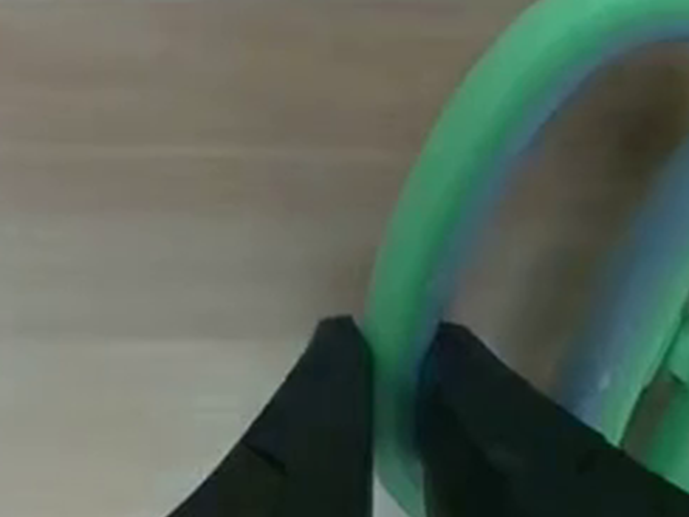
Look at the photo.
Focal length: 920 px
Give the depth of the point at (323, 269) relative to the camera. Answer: 118 millimetres
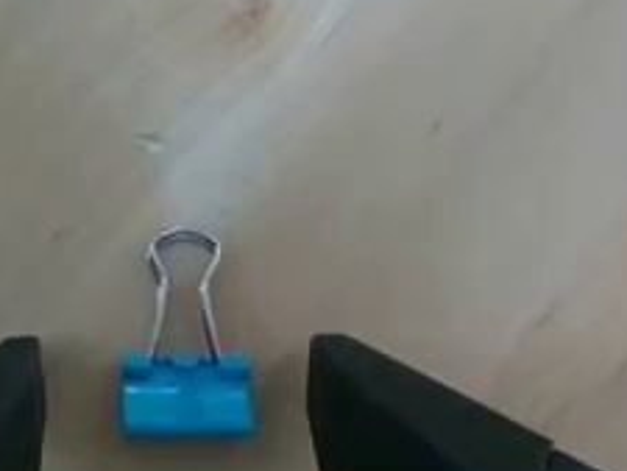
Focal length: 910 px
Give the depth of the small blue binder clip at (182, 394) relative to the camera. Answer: 112 millimetres
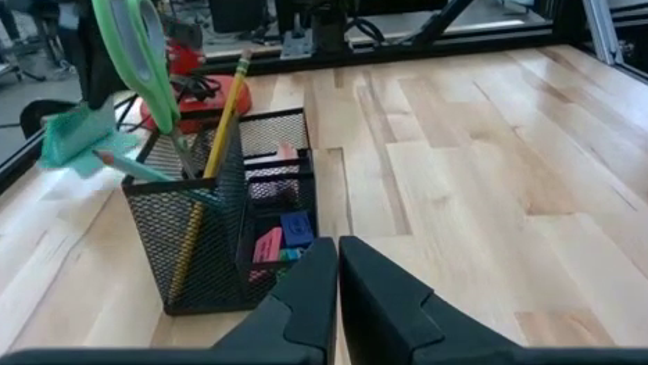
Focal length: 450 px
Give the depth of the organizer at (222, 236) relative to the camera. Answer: 270 millimetres
